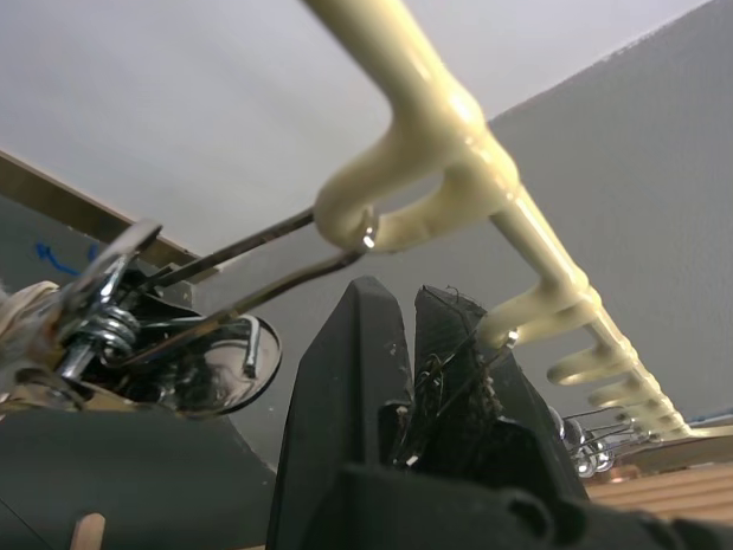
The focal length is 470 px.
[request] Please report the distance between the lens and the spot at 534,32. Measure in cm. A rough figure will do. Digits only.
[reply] 66
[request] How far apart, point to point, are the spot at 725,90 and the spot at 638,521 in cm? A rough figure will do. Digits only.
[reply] 72
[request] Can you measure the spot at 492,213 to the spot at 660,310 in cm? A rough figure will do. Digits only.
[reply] 59
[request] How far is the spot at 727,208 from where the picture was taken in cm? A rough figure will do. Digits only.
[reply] 54
